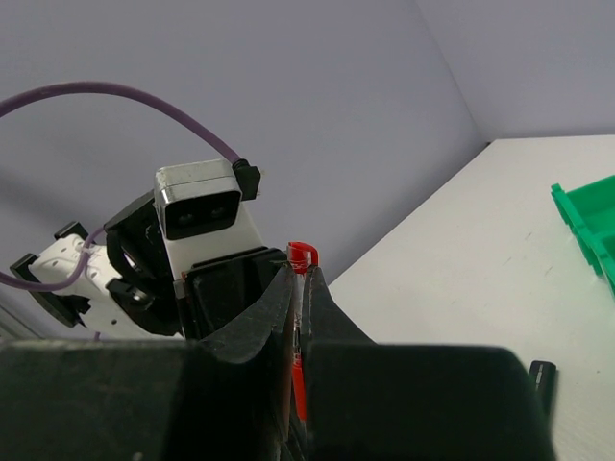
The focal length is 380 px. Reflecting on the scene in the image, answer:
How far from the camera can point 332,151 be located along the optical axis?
0.81m

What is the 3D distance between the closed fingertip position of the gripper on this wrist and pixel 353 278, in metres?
0.64

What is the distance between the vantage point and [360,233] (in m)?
0.87

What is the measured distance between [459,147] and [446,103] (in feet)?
0.37

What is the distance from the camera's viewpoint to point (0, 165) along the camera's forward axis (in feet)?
1.97

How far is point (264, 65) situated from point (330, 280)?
18.62 inches

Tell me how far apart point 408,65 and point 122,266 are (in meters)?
0.76

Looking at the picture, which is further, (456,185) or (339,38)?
(456,185)

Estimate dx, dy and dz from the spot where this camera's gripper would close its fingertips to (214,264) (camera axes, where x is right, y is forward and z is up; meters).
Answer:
(-0.052, 0.067, -0.002)

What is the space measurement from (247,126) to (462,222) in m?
0.45

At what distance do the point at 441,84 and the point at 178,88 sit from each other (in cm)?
58.3

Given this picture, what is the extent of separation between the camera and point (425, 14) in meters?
0.82

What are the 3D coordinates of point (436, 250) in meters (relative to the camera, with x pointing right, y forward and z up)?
(0.219, 0.682, -0.041)

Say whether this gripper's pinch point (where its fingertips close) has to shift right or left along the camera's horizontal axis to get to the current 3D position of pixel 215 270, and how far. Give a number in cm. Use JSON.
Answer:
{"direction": "left", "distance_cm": 5.0}

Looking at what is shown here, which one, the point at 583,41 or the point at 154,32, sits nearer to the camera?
the point at 583,41

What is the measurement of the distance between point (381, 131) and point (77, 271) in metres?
0.65

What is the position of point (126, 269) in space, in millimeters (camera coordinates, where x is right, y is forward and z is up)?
(-155, 307, -34)

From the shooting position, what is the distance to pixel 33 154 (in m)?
0.61

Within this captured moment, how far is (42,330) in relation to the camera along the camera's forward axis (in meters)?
0.67

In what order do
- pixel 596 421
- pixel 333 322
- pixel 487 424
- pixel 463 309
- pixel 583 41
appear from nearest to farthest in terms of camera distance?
pixel 487 424
pixel 333 322
pixel 596 421
pixel 463 309
pixel 583 41

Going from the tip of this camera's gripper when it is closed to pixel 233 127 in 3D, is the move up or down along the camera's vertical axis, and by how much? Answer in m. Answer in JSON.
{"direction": "up", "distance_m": 0.213}

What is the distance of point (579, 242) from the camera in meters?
0.42

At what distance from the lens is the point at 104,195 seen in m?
0.66

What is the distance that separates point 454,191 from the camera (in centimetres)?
80.9

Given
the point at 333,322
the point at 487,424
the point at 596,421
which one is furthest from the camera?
the point at 596,421

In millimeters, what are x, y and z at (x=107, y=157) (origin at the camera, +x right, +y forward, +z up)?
(-364, 653, 123)

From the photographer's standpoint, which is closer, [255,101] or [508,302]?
[508,302]
